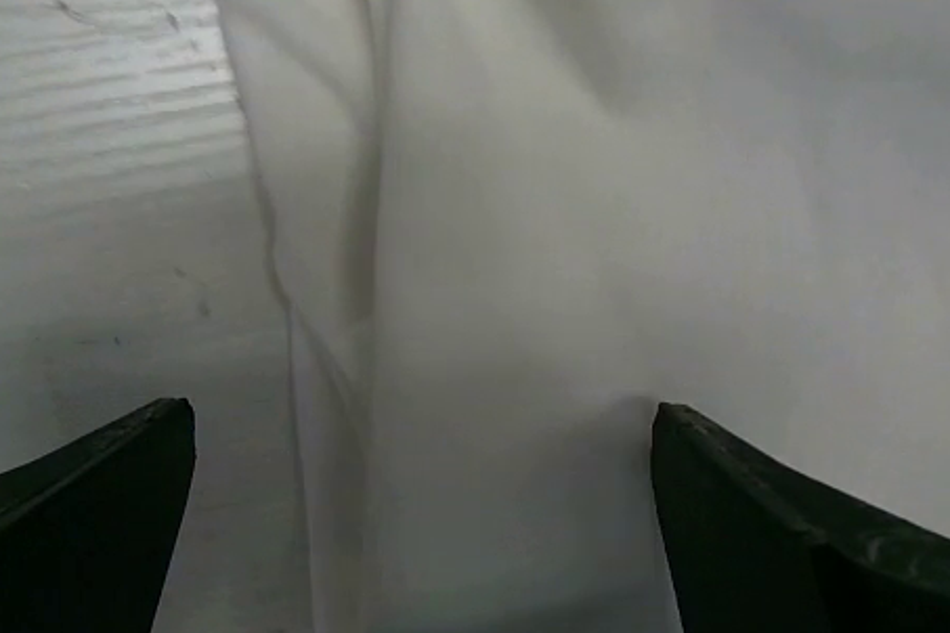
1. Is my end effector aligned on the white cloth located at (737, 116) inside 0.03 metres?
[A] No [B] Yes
A
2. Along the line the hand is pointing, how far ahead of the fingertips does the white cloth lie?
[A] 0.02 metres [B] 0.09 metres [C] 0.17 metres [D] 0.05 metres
D
